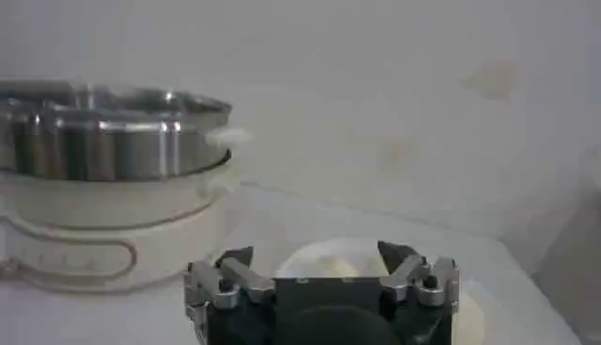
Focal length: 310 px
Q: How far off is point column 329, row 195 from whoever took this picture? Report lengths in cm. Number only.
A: 74.4
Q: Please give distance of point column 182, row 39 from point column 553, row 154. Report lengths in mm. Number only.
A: 852
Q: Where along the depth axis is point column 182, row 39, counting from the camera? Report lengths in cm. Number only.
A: 71.4
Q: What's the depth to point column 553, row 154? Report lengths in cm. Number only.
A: 62.6
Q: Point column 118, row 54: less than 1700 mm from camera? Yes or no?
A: Yes.
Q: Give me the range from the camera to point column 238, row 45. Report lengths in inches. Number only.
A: 27.2
